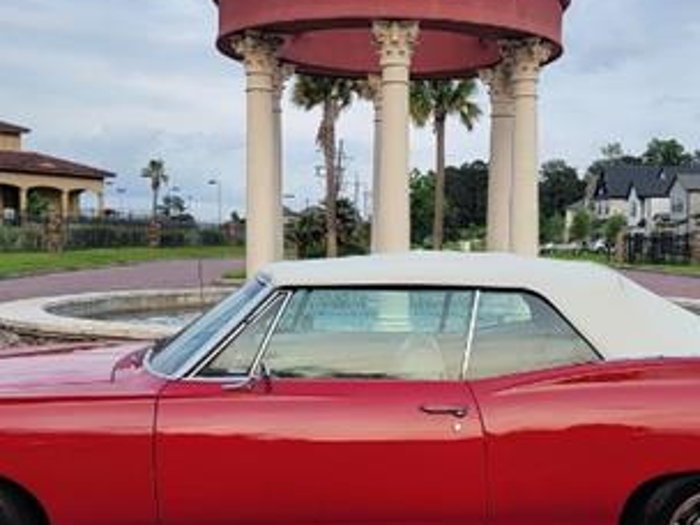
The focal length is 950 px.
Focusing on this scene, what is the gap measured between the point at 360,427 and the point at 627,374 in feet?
3.44

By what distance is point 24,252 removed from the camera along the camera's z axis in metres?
47.6

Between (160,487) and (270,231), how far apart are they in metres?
11.1

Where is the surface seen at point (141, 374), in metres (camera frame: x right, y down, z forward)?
(-0.83, 0.45, 3.88)

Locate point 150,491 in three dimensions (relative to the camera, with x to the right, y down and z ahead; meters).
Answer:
(-0.71, 0.83, 3.46)

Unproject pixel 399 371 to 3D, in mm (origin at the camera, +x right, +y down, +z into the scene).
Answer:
(195, 426, 3689)

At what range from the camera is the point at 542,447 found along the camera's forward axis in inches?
135

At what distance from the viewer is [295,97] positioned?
3150 cm

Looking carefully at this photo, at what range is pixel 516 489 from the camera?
3.44m

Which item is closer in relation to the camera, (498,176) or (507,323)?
(507,323)

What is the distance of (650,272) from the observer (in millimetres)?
38294

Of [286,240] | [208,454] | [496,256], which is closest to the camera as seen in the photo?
[208,454]

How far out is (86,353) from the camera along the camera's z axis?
4596 mm

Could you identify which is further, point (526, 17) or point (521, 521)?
point (526, 17)

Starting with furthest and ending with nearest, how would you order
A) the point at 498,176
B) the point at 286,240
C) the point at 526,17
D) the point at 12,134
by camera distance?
the point at 12,134 → the point at 286,240 → the point at 498,176 → the point at 526,17

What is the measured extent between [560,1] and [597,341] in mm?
10660

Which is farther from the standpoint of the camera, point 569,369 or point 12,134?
point 12,134

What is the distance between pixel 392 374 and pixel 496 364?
0.41 m

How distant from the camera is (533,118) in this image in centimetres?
1408

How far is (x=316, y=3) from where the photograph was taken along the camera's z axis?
40.2 ft

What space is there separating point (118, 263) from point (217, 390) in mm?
38668

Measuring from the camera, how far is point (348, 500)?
345cm

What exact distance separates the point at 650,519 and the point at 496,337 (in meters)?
0.90
